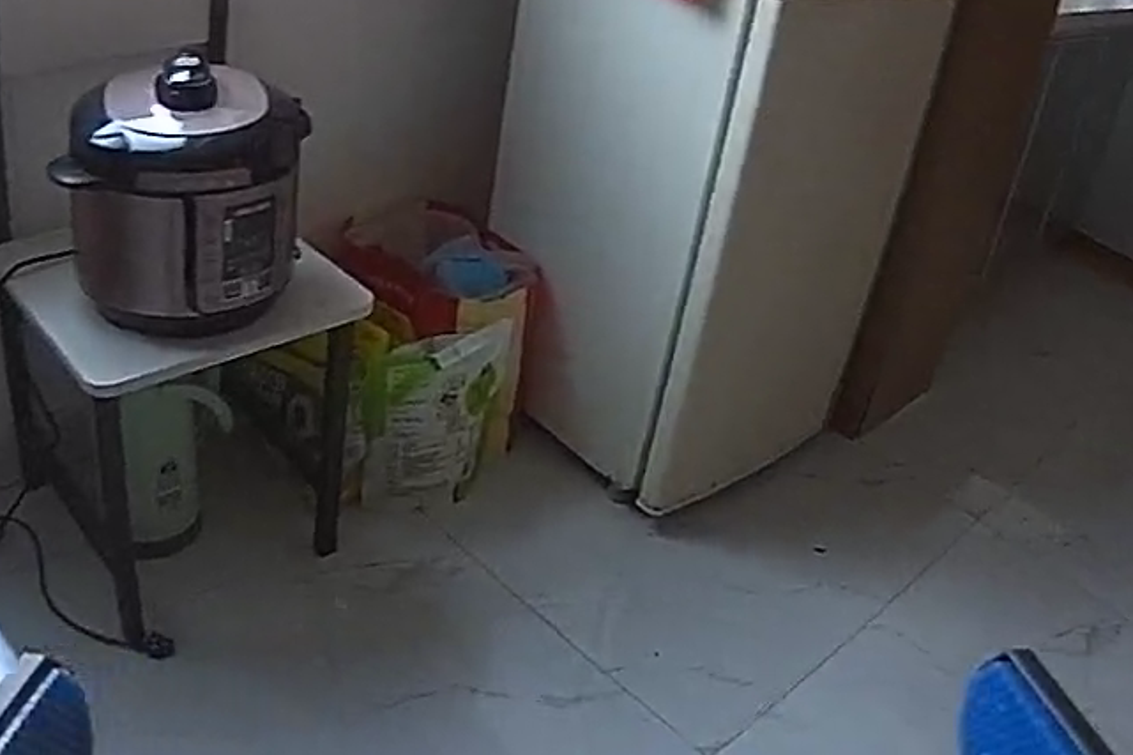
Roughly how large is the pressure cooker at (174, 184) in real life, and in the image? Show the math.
Actual span ≈ 32.2 cm
Edges: (162, 337), (186, 49)
Span in pixels = √((186 − 162)² + (337 − 49)²) = 289 px
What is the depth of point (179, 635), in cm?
136.1
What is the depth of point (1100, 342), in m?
2.487
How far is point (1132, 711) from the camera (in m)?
1.459
